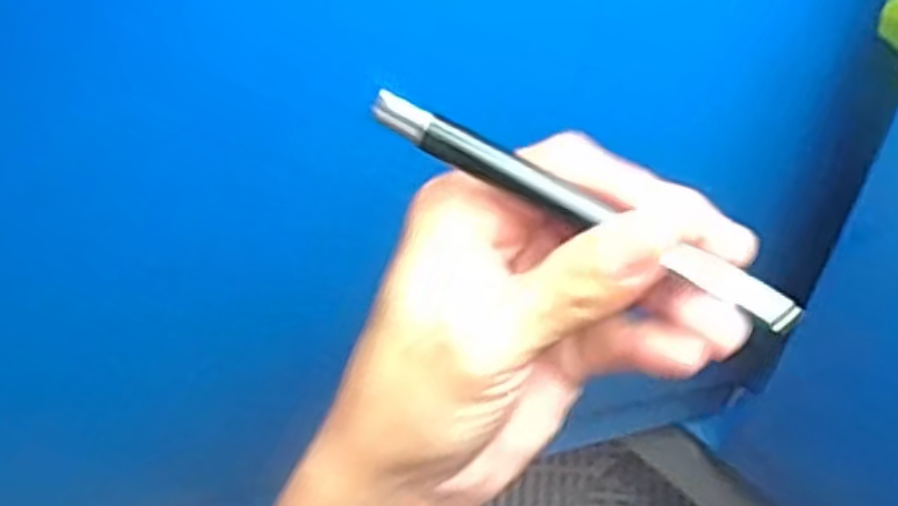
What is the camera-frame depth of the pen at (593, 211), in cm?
24.2
